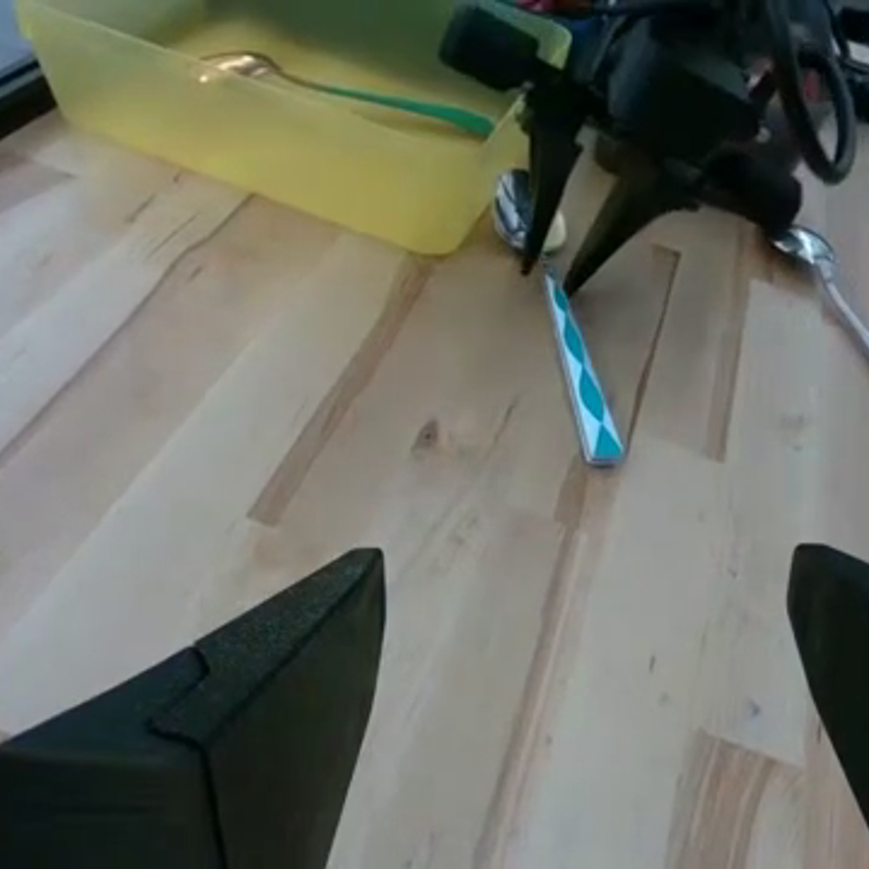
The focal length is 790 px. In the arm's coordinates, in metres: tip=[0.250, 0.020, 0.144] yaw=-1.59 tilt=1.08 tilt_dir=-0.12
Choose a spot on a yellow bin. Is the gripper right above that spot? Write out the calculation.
Yellow bin: at (372, 167)
Spot straight below the gripper: (453, 862)
Error right in the picture ~ -0.064 m
Error up in the picture ~ 0.294 m
Picture right, in the arm's axes = (cos(yaw), sin(yaw)) = (cos(-1.59), sin(-1.59)) = (-0.019, -1.000)
Picture up, in the arm's axes = (-sin(yaw), cos(yaw)) = (1.000, -0.019)
Move = error right * picture right + error up * picture up = -0.064 * (-0.019, -1.000) + 0.294 * (1.000, -0.019) = (0.295, 0.058) m
Target = tip + move = (0.250, 0.020) + (0.295, 0.058) = (0.545, 0.078) m
Length of the move = sqrt(0.295**2 + 0.058**2) = 0.301 m
Lined up (within 0.02 m)? 0.301 >= 0.02, so no
